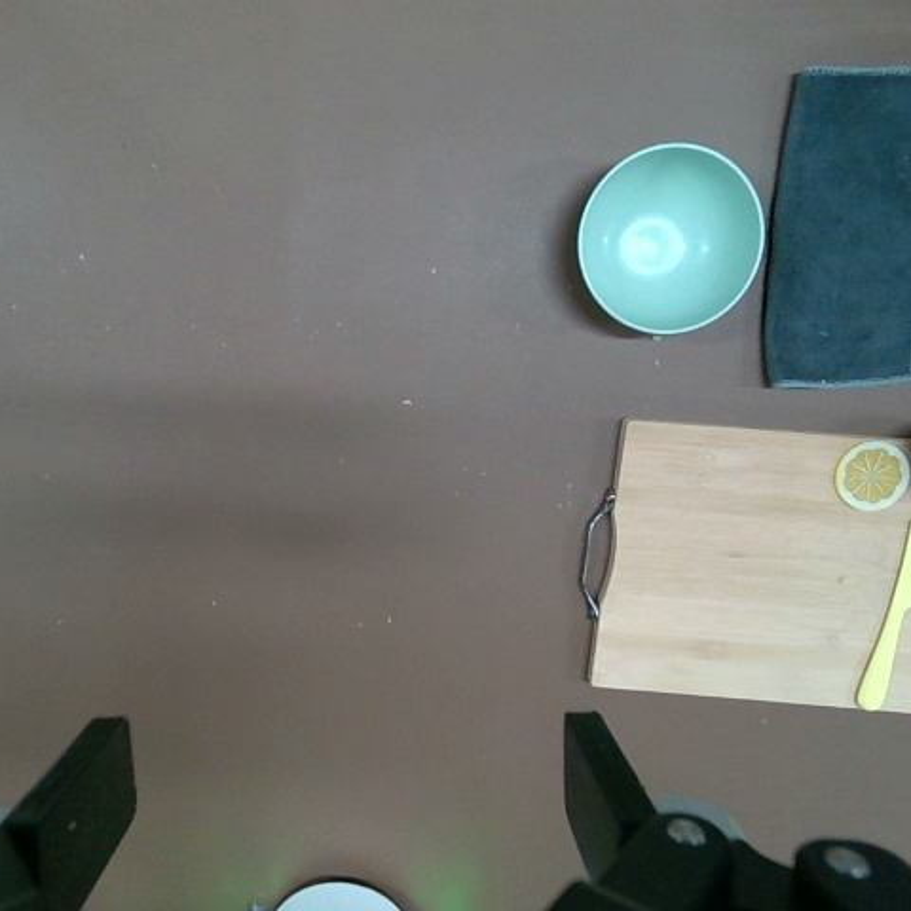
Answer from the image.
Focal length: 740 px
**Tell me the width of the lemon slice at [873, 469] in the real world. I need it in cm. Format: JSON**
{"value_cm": 5.9}

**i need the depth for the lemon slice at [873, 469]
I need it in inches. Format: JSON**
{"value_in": 23.1}

